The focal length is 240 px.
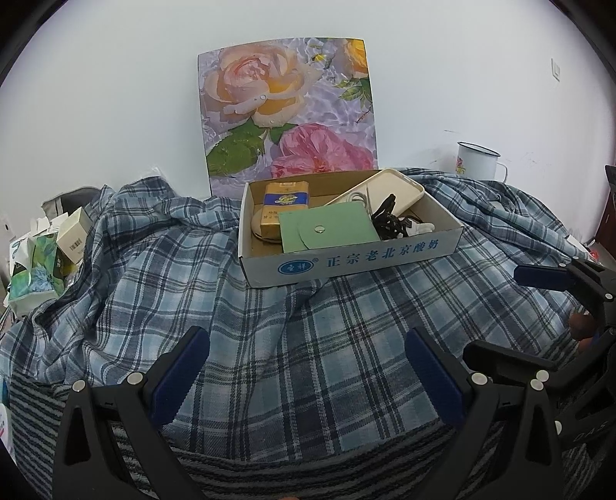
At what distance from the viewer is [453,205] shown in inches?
12.71

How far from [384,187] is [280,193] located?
0.487 ft

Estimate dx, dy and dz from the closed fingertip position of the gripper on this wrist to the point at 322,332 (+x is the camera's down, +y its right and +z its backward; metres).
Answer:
(0.033, 0.012, -0.080)

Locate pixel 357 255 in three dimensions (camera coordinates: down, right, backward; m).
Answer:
(-0.004, 0.048, -0.229)

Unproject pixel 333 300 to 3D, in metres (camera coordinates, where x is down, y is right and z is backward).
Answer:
(0.041, 0.025, -0.236)

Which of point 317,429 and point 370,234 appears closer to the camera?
point 317,429

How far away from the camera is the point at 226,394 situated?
0.16 m

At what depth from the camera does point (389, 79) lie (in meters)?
0.36

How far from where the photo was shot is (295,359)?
0.627 feet

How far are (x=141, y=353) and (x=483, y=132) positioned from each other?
2.734ft

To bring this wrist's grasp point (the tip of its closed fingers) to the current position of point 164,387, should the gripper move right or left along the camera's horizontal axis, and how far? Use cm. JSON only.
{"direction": "left", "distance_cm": 5.3}

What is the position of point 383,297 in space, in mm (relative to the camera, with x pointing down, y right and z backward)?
(39, 76, -232)

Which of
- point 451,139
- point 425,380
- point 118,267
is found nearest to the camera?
point 425,380

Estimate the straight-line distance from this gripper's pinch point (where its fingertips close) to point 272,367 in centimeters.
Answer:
8.2

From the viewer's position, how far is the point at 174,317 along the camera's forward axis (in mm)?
228

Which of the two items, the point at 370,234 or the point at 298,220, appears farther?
the point at 298,220

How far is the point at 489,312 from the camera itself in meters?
0.18

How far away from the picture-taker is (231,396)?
15.6cm

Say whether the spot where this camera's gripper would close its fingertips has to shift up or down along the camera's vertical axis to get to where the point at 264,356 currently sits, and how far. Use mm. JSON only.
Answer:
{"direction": "down", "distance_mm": 46}

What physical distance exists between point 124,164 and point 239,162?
27.5 cm

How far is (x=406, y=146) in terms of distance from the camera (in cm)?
46.8

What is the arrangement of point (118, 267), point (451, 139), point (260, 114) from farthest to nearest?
1. point (451, 139)
2. point (260, 114)
3. point (118, 267)

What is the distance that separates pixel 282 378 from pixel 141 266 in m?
0.22

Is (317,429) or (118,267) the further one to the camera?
(118,267)

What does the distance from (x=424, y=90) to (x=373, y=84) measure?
0.418 feet

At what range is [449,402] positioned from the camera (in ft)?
0.21

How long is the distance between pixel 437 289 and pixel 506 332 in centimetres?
9.3
